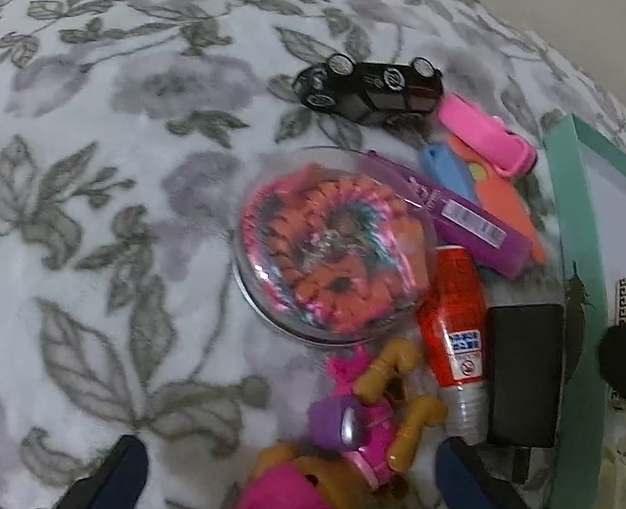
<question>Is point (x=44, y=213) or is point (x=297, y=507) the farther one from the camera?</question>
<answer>point (x=44, y=213)</answer>
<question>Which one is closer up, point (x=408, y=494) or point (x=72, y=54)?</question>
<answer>point (x=408, y=494)</answer>
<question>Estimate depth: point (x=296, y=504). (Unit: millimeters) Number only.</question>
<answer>85</answer>
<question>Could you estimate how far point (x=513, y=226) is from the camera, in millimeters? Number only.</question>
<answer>155</answer>
